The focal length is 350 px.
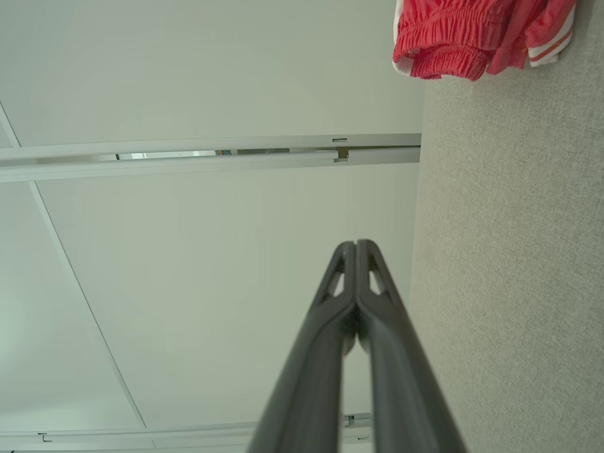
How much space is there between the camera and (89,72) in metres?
0.796

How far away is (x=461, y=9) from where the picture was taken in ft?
0.612

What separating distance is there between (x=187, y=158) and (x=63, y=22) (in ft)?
1.185

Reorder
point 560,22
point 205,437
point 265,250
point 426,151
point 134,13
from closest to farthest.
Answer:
1. point 560,22
2. point 426,151
3. point 134,13
4. point 265,250
5. point 205,437

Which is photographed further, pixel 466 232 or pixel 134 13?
pixel 134 13

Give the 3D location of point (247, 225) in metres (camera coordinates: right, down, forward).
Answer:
(-0.137, -0.001, 0.929)

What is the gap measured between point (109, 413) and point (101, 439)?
0.143 meters

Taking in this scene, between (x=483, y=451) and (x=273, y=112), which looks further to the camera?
(x=273, y=112)

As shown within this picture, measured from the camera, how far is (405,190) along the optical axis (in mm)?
868

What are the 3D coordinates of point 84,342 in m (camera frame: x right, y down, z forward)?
(-0.648, 0.347, 1.115)

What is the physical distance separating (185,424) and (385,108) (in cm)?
126.3

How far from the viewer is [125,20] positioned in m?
0.743

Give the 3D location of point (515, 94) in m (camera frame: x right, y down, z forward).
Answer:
(0.157, -0.097, 0.237)

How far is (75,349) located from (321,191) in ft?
2.974

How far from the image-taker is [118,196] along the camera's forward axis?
0.897 meters

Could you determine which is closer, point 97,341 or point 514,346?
point 514,346

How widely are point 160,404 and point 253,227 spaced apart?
0.770 m

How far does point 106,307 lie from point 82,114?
1.747 ft

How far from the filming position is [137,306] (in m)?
1.050

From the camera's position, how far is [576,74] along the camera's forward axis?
17.9cm

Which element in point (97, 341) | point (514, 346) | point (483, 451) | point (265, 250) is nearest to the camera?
point (514, 346)

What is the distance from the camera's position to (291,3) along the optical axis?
70.2cm

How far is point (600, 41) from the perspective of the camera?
0.528 feet
